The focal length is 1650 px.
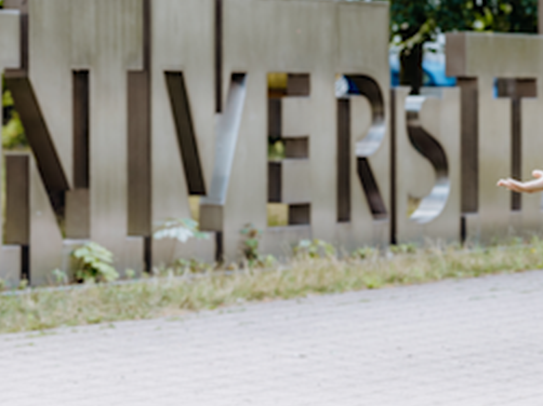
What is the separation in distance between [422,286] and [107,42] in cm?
311

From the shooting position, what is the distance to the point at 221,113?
13.7m

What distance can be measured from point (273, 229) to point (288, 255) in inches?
10.7

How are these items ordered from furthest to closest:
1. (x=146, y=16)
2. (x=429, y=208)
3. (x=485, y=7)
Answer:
(x=485, y=7)
(x=429, y=208)
(x=146, y=16)

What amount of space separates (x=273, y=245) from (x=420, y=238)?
2.03 metres

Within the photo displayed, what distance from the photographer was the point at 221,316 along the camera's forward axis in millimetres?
11058

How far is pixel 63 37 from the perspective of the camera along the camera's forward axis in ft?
40.5

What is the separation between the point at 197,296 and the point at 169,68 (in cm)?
232

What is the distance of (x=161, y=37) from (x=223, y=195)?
1.40 meters

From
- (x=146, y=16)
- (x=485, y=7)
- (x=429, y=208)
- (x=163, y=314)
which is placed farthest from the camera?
(x=485, y=7)

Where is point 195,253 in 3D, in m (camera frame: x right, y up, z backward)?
(-0.61, -0.41, -13.28)

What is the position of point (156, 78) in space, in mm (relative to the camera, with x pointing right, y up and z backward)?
(-904, 982, -13027)

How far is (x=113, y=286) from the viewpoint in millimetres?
11992

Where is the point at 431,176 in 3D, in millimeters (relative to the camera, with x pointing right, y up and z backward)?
(1489, 252, -15643)

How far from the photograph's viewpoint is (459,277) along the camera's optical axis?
13.6m

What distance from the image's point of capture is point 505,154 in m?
16.1

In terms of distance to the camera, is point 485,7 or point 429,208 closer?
point 429,208

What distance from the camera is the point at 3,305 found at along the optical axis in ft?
36.2

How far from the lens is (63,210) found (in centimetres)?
1271

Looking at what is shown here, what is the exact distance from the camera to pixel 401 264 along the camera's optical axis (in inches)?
550

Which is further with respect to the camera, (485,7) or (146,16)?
(485,7)

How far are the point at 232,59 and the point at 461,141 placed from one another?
308 centimetres

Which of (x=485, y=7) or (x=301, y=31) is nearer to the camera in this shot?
(x=301, y=31)
